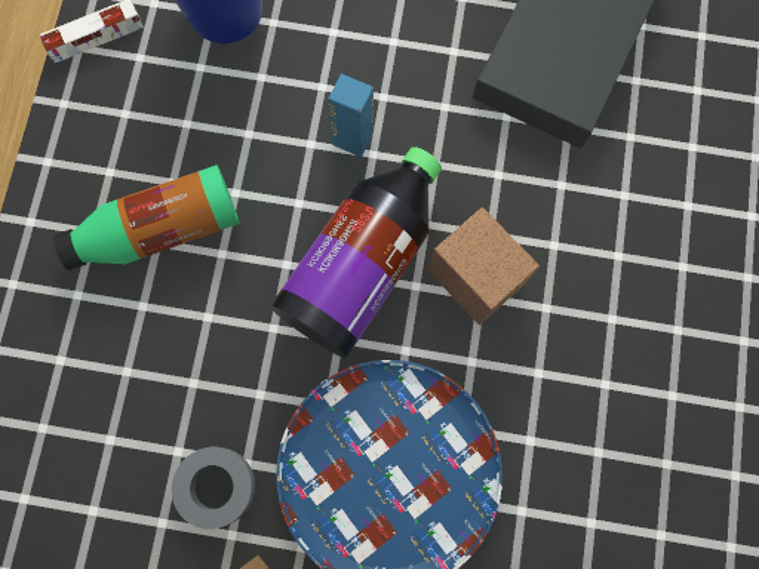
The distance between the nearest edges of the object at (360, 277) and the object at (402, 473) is 0.010 metres.
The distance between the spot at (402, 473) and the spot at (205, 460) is 0.148 metres.
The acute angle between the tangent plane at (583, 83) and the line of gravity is 90°.
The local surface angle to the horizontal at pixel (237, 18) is 83°.
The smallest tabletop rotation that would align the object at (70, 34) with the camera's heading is 61°.
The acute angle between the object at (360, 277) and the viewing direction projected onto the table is 29°.
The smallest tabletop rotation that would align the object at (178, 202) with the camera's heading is 65°.
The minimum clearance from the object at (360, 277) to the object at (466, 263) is 0.012 metres.
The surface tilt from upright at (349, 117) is 0°.
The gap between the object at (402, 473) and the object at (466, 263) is 0.050 metres.
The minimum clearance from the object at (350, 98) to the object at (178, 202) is 0.095 metres.
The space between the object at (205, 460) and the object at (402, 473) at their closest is 0.018 metres.
